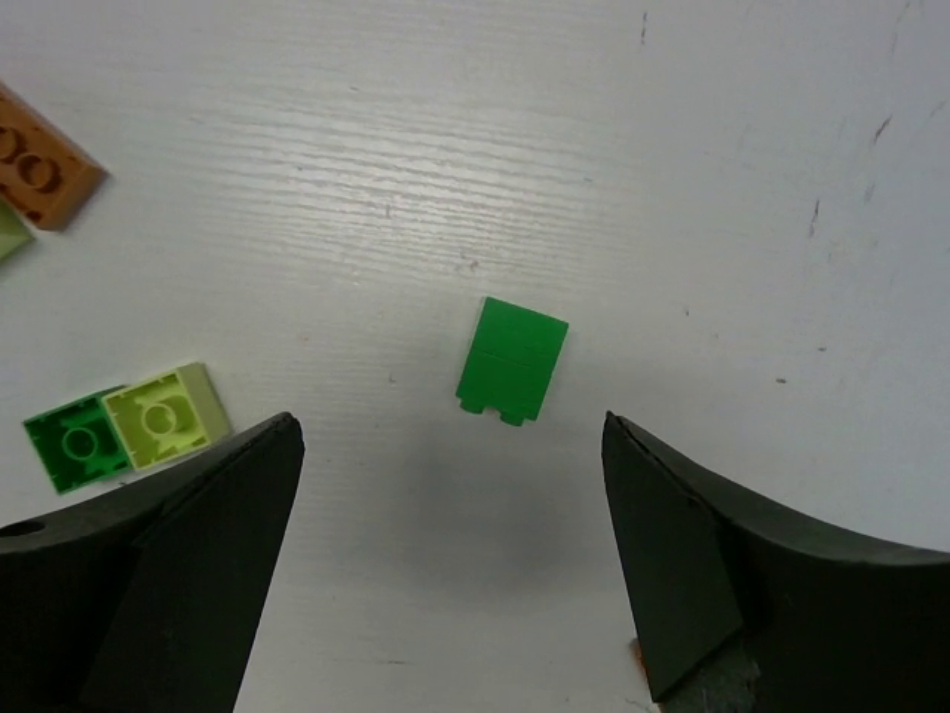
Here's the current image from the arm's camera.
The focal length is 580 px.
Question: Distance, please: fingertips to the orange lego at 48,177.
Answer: 192mm

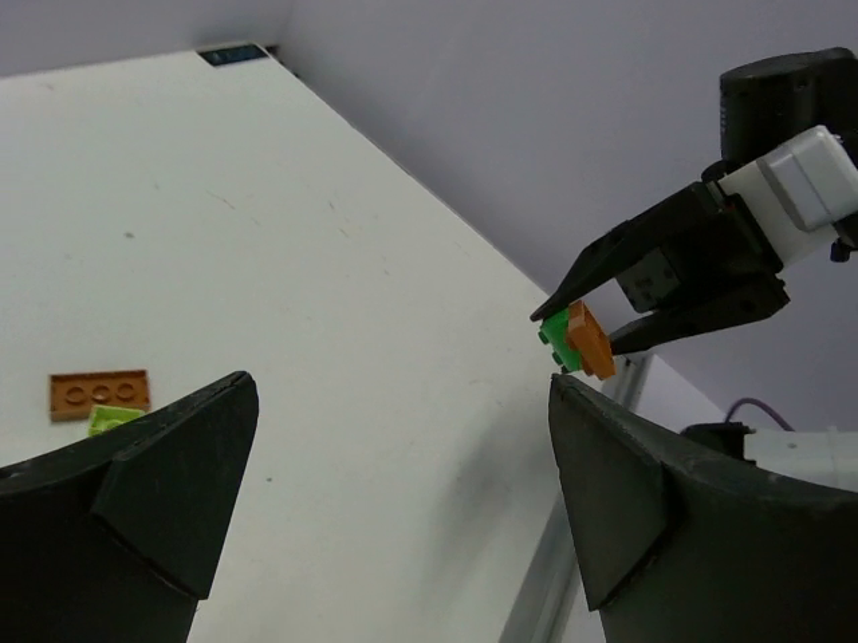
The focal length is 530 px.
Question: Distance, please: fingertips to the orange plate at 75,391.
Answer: 336mm

